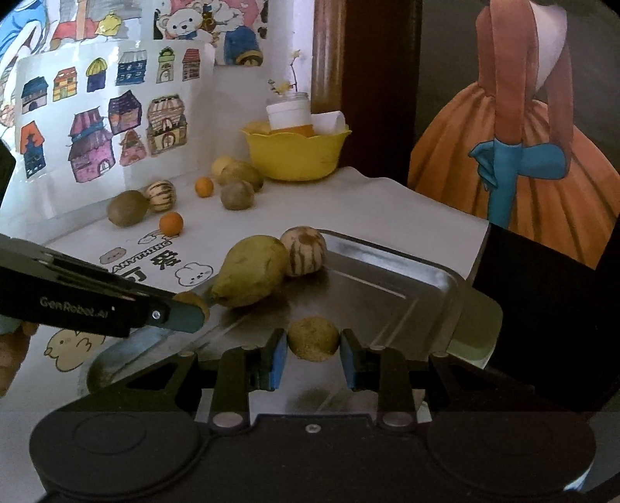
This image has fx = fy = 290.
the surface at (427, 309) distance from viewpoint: 241 millimetres
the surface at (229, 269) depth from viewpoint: 226 millimetres
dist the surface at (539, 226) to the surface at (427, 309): 581 millimetres
